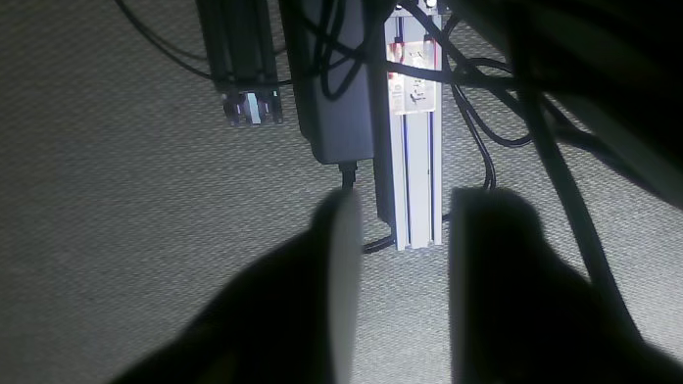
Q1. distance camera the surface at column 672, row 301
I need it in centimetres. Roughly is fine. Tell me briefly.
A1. The camera is 81 cm from the surface at column 672, row 301.

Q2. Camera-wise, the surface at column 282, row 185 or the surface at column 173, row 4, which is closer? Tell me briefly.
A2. The surface at column 173, row 4, by the look of it.

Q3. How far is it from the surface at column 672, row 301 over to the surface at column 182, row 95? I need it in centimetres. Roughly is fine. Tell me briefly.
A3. Somewhere around 80 cm.

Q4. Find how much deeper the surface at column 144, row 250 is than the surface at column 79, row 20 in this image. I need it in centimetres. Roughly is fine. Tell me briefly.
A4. The gap is 12 cm.

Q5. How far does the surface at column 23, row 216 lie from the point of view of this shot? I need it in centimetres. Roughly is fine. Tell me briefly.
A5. Estimated at 67 cm.

